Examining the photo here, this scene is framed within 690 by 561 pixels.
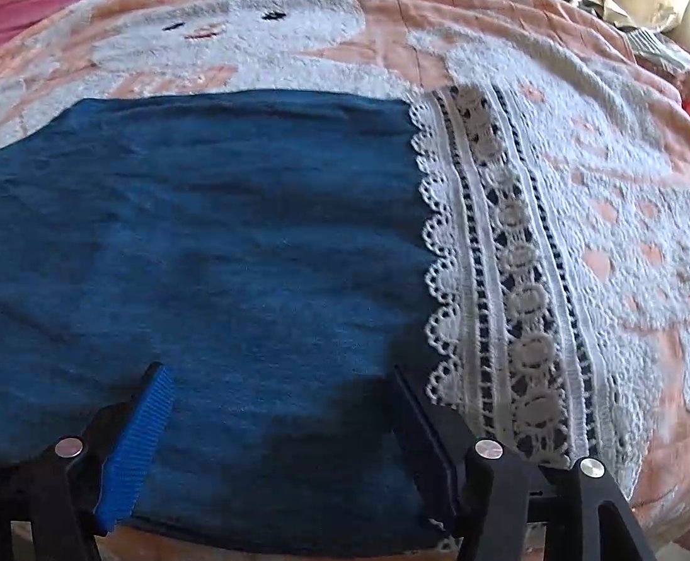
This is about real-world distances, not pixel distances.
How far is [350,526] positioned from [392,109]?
18.3 cm

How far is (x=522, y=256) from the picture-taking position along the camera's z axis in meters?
0.132

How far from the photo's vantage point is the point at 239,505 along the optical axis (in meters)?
0.107

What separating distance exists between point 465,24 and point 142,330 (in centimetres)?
37.9

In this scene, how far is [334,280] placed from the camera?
0.144 meters

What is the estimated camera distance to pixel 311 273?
5.73 inches

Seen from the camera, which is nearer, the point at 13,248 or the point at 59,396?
the point at 59,396

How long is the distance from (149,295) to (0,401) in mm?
93

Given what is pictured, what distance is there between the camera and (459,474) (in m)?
0.072

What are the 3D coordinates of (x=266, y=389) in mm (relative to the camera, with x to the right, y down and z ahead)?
(-25, 37, 124)

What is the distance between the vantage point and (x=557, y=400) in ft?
0.318

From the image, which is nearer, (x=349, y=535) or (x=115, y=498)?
(x=115, y=498)

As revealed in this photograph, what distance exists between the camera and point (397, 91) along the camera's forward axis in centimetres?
22.4

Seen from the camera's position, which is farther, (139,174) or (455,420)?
(139,174)

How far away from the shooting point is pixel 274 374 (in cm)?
12.7

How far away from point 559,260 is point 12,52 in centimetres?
80.9

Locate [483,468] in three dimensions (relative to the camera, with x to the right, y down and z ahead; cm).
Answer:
(3.0, 3.9, 7.1)

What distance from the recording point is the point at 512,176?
5.81 inches

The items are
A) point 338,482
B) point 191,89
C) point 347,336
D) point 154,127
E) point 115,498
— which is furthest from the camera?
point 191,89

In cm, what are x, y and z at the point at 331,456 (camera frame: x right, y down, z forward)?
(-0.3, 5.6, 11.4)

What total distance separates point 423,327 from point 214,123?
152mm

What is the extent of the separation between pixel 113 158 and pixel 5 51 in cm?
63.3

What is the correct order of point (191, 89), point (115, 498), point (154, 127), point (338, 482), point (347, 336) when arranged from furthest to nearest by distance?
point (191, 89)
point (154, 127)
point (347, 336)
point (338, 482)
point (115, 498)
